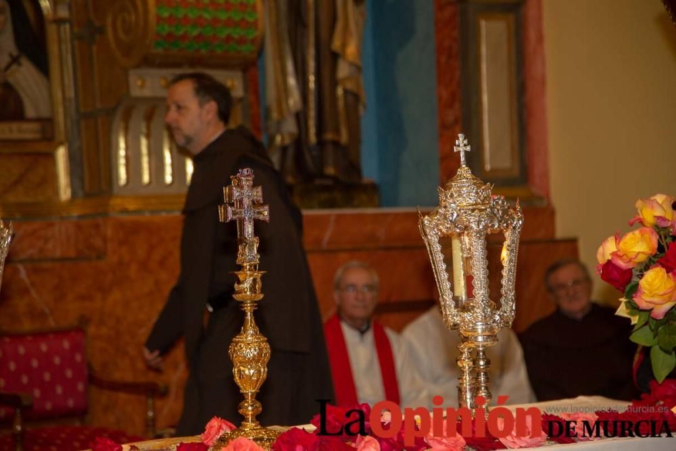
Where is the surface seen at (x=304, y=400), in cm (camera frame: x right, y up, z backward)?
(-14, -71, -839)

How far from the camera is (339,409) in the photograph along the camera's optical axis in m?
4.77

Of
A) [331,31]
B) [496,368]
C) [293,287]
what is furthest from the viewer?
[331,31]

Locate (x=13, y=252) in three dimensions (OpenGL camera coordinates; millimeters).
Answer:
(-1808, -151, -11503)

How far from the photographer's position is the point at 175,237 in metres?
11.1

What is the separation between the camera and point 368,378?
36.3 ft

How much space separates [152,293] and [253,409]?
6.30 meters

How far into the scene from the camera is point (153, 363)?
8.92 m

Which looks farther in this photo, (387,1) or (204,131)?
(387,1)

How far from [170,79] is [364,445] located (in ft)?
23.9

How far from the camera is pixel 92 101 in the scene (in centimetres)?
1198

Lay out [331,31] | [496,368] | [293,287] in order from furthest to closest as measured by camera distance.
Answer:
1. [331,31]
2. [496,368]
3. [293,287]

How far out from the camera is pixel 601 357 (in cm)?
1108

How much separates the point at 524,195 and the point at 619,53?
1.09 m

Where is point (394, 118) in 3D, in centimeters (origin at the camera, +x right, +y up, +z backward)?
(39, 74, -1436)

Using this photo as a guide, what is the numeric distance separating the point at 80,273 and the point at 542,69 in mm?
3548

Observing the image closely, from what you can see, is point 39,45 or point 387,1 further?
point 387,1

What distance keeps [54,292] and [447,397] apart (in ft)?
7.17

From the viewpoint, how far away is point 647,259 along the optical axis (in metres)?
5.66

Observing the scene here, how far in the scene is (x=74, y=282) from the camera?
11.1 meters

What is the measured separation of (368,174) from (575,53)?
236 cm

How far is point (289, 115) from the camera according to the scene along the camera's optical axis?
13.2m

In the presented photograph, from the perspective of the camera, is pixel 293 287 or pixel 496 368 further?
pixel 496 368
